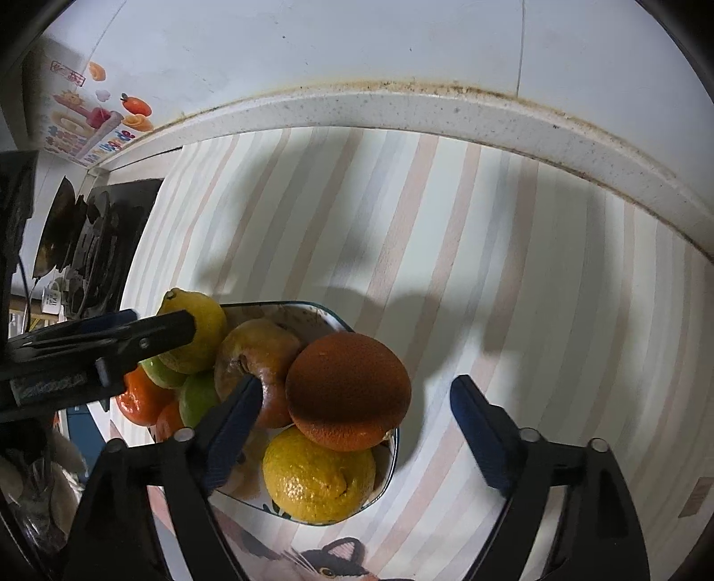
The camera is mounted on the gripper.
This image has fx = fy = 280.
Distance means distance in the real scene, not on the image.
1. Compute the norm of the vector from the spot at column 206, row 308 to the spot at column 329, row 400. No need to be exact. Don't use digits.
one hundred eleven millimetres
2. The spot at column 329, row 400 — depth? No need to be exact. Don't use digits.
one hundred two millimetres
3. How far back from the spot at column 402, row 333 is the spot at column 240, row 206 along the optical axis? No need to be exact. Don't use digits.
sixty-four millimetres
